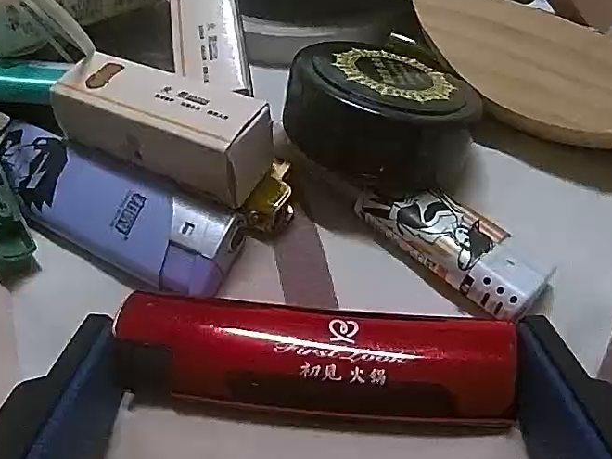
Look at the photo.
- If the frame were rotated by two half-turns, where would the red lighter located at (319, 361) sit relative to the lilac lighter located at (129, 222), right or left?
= right
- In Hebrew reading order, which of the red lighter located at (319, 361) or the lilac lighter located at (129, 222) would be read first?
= the red lighter
